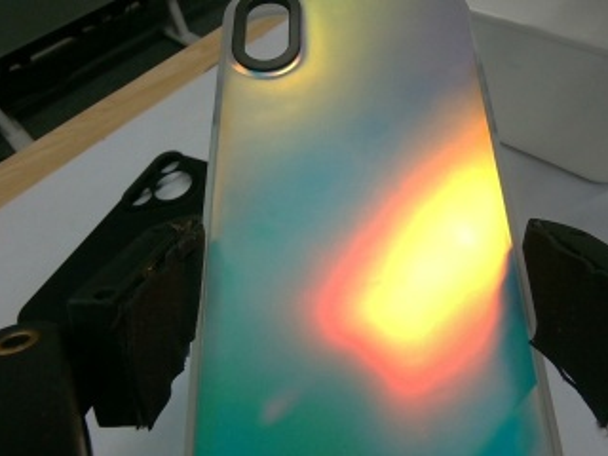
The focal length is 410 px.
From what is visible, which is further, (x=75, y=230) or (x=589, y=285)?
(x=75, y=230)

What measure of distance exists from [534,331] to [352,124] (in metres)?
0.060

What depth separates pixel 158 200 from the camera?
308mm

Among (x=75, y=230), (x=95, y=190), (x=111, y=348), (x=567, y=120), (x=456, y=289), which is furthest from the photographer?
(x=95, y=190)

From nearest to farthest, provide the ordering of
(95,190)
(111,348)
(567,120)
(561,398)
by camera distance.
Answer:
(111,348), (561,398), (567,120), (95,190)

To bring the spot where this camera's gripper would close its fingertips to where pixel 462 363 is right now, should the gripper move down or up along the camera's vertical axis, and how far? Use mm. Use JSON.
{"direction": "down", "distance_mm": 19}

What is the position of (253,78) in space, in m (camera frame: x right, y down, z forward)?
(-0.012, -0.037, 0.103)

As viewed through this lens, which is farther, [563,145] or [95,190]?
[95,190]

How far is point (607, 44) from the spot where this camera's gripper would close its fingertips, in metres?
0.196

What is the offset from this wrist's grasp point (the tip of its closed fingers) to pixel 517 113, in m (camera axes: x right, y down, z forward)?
(0.128, -0.084, 0.155)

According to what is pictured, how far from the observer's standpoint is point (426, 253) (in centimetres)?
8.6

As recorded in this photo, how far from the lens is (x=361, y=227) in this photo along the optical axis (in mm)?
88

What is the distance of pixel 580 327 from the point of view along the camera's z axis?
6.9 cm

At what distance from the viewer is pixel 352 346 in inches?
3.15

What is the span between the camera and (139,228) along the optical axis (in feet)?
0.972

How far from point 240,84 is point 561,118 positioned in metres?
0.230

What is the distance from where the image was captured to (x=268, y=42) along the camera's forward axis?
44.1 centimetres

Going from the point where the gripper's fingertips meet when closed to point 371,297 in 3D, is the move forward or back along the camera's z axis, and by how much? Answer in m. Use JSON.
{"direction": "back", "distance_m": 0.030}

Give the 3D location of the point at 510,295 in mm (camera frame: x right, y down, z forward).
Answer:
(42, 14, 83)

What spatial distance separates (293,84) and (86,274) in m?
0.238

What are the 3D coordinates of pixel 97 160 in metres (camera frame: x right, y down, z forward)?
(-0.180, -0.059, 0.368)

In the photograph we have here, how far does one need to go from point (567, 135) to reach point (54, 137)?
463 mm

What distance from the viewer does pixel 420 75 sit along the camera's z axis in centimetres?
10.2

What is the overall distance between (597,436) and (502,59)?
0.696 ft

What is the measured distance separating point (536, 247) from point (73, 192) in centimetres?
35.8

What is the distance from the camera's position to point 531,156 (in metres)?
0.289
